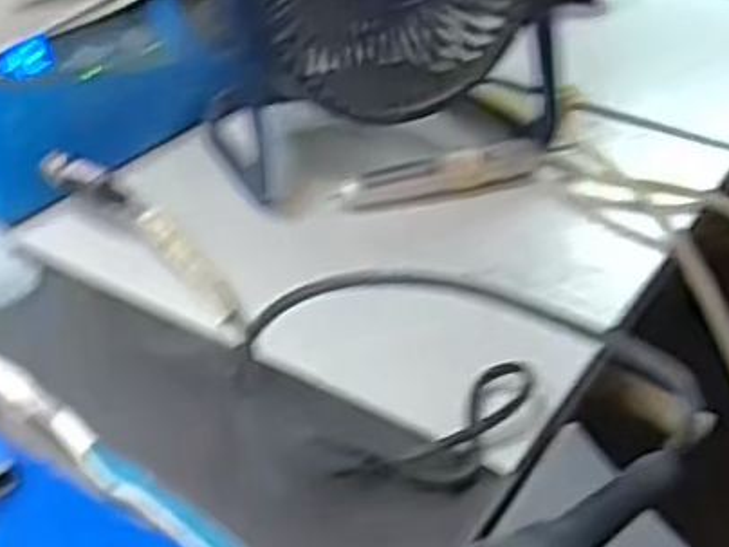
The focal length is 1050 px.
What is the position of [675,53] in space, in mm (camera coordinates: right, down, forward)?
(233, -168, 911)

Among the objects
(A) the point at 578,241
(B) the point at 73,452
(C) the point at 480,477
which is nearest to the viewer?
(B) the point at 73,452

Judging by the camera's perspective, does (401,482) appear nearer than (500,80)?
Yes

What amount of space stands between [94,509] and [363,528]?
0.10 metres

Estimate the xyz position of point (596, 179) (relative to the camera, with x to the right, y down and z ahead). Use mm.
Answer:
(116, -47, 595)

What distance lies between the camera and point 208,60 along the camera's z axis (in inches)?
23.94

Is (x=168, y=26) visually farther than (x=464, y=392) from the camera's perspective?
Yes

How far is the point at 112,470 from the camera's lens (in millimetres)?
373

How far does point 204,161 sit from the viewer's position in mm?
579

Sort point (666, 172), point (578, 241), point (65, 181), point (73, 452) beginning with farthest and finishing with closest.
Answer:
point (666, 172) > point (578, 241) > point (65, 181) > point (73, 452)

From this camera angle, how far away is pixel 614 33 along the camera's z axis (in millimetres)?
949

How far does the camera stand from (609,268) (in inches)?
21.49

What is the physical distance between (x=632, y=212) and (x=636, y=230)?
0.039 ft

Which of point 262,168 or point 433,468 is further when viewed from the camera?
point 262,168

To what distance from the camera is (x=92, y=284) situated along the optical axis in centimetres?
48.1

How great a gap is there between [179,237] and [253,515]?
16.2 cm

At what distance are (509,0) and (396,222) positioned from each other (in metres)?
0.14

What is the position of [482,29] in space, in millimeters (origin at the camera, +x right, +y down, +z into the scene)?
(59, -129, 604)

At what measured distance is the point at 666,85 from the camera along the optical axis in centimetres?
92.2

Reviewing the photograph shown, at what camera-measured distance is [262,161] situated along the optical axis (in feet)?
1.76

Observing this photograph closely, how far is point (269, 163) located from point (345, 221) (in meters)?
0.05

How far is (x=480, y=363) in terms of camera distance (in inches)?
17.62

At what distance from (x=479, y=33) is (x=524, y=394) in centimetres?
24.2
